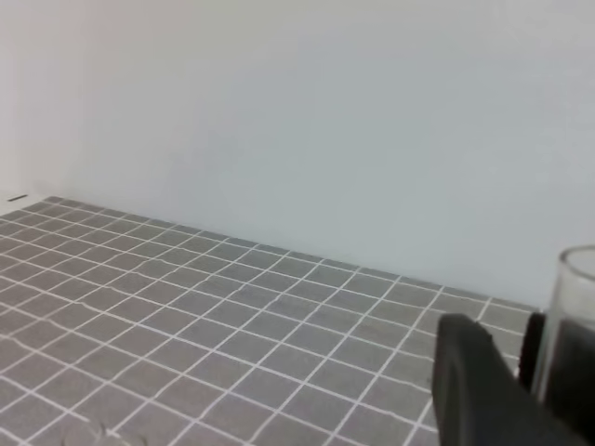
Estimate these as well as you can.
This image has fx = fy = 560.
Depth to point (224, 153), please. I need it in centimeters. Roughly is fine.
71

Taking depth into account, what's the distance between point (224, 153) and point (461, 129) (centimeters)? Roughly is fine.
30

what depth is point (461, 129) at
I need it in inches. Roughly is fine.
21

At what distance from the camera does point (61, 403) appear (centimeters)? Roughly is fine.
45

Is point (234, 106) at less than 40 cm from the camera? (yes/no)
No.

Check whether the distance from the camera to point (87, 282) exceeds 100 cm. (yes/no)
No.

